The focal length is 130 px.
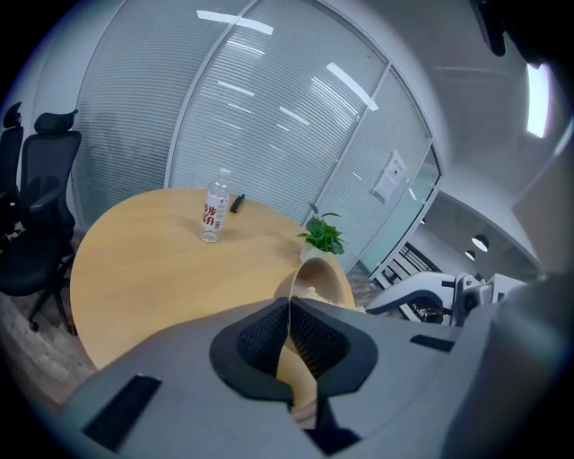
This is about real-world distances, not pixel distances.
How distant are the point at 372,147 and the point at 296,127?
696 millimetres

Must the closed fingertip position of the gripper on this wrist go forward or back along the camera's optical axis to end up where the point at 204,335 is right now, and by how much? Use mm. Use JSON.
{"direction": "back", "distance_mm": 60}

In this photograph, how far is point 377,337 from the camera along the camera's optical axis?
0.151ft

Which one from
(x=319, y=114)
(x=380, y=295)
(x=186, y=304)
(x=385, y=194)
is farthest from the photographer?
(x=385, y=194)

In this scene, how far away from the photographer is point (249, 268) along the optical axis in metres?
0.39

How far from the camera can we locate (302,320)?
86mm

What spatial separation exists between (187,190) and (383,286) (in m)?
3.00

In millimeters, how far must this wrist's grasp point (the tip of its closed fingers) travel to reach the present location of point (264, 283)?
285

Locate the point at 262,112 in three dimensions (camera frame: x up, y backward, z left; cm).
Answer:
(72.6, -66.7, 15.0)

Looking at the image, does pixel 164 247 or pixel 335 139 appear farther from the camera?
pixel 335 139

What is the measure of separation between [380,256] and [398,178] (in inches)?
49.59

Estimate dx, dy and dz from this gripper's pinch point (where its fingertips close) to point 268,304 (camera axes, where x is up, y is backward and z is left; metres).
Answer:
(-0.004, 0.013, 0.022)

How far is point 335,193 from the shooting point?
1088mm

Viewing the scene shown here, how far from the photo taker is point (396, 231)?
1.68 meters

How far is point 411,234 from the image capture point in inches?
67.80

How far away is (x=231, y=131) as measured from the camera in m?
0.68

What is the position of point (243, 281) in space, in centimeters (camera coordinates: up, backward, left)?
(-13.6, -34.5, 11.7)

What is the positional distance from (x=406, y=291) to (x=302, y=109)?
1042 mm

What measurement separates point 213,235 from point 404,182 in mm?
1871

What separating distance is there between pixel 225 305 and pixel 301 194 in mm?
914

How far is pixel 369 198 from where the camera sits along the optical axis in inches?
47.53

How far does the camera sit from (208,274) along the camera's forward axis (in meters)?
0.31

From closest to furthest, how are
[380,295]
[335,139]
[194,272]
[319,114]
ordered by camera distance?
[380,295] < [194,272] < [319,114] < [335,139]

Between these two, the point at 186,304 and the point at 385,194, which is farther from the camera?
the point at 385,194

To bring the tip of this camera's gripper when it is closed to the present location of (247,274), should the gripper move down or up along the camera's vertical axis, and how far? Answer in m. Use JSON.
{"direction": "down", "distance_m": 0.072}

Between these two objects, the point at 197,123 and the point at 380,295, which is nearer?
the point at 380,295

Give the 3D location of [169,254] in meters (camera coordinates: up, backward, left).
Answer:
(-0.063, -0.295, 0.314)
